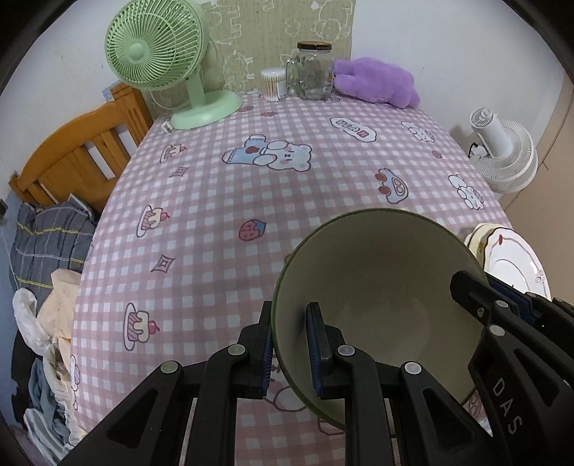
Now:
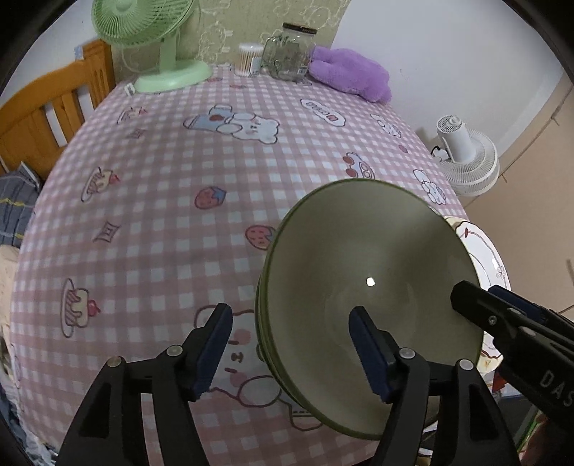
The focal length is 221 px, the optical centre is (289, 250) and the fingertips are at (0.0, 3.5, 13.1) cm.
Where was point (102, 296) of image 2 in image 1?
[161, 317]
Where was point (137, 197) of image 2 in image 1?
[187, 232]
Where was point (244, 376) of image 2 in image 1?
[281, 385]
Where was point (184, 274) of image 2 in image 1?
[231, 298]
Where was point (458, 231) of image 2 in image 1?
[491, 239]
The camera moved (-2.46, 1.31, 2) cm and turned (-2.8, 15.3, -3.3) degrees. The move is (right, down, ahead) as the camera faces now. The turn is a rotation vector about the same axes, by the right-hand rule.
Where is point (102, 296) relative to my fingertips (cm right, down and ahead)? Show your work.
In image 1: (161, 317)
Lens distortion: too large to triangulate
Depth by eye ~ 13.3 cm
Right of the camera ~ -15.8 cm
Down from the camera ~ 3.9 cm
Offset = (right, down, depth) - fingertips = (-15.8, 3.9, 13.3) - (0.0, 3.5, 13.1) = (-15.8, 0.4, 0.2) cm
If I closed now, would that point be between the fingertips? no
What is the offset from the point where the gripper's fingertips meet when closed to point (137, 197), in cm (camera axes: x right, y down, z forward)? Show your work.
In image 1: (187, 232)
Lens distortion: too large to triangulate
Depth by eye ~ 17.9 cm
Right of the camera ~ -15.3 cm
Down from the camera ~ -5.3 cm
Offset = (right, down, depth) - fingertips = (-15.3, -5.3, 17.9) - (0.0, 3.5, 13.1) = (-15.3, -8.8, 4.8) cm
If I closed now, would that point be between the fingertips? no
